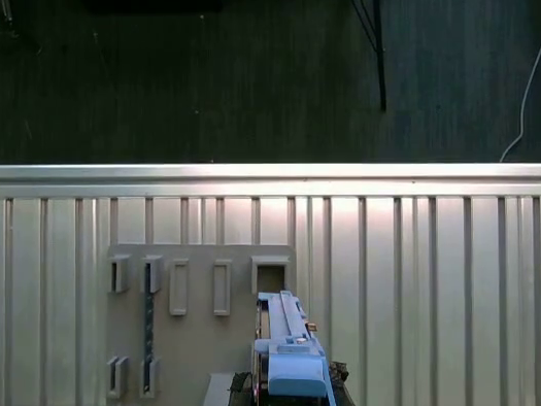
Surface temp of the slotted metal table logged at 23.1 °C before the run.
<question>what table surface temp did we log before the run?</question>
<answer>23.1 °C</answer>
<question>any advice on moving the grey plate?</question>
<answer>Check whether it's fastened down first, then lift it level by its outer edges rather than by the raised holders.</answer>
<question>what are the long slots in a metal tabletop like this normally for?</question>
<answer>They're normally used for bolting or clamping fixtures and equipment to the table.</answer>
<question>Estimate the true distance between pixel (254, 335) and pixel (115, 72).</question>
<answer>~1.12 metres.</answer>
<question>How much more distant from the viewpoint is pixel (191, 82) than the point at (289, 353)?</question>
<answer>~1.16 metres.</answer>
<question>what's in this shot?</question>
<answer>A grey plate with raised rectangular holders sits on a slotted metal table, with a light blue gripper-like device reaching in from the bottom and a dark floor beyond the table edge.</answer>
